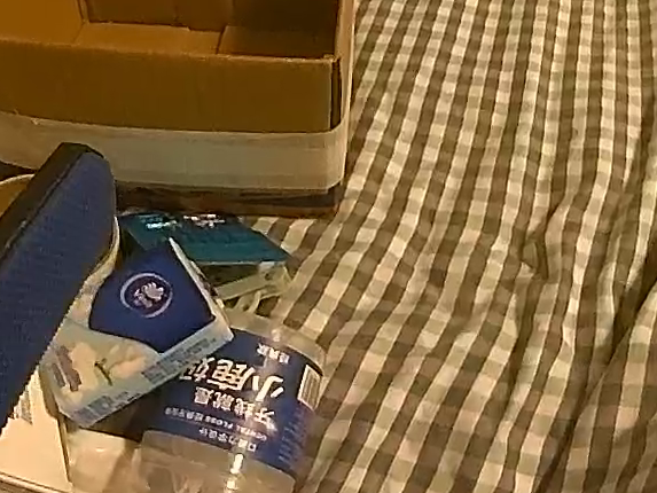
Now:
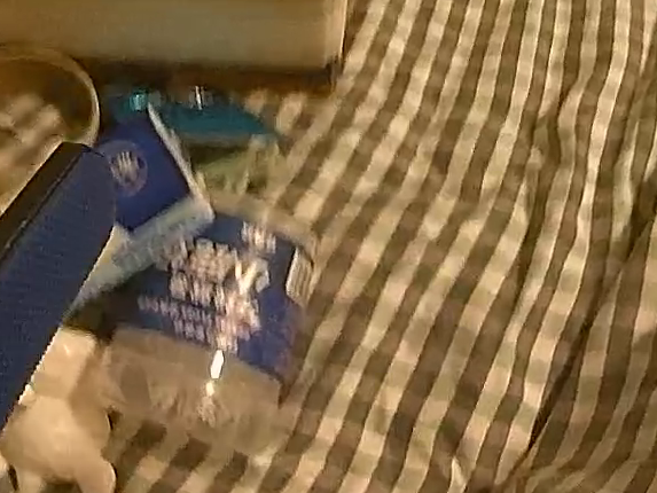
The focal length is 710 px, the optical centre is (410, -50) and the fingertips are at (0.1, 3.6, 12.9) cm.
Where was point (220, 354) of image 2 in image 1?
[240, 454]
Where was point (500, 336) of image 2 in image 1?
[492, 435]
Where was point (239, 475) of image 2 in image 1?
out of view
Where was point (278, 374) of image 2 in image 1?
[291, 471]
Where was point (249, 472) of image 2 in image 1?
out of view
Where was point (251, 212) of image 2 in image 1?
[264, 329]
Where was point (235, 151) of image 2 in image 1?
[247, 273]
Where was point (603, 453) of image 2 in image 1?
out of view
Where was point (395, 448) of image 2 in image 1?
out of view
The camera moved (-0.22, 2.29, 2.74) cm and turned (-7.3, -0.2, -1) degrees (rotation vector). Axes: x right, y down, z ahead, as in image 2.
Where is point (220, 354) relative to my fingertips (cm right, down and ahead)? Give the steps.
In image 1: (240, 454)
Lens distortion: too large to triangulate
Estimated depth ~ 18.8 cm
Right of the camera ~ -5.9 cm
Down from the camera ~ 12.5 cm
From the fingertips = (right, down, depth) - fingertips = (-5.9, 12.5, 18.8) - (0.1, 3.6, 12.9) = (-6.0, 8.9, 5.9) cm
If I closed now, would that point be between the fingertips? no
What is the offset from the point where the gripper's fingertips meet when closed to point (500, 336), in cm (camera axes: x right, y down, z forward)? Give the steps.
In image 1: (492, 435)
Lens distortion: too large to triangulate
Estimated depth ~ 23.4 cm
Right of the camera ~ 3.3 cm
Down from the camera ~ 14.4 cm
From the fingertips = (right, down, depth) - fingertips = (3.3, 14.4, 23.4) - (0.1, 3.6, 12.9) = (3.2, 10.8, 10.5) cm
If I closed now, would that point be between the fingertips? no
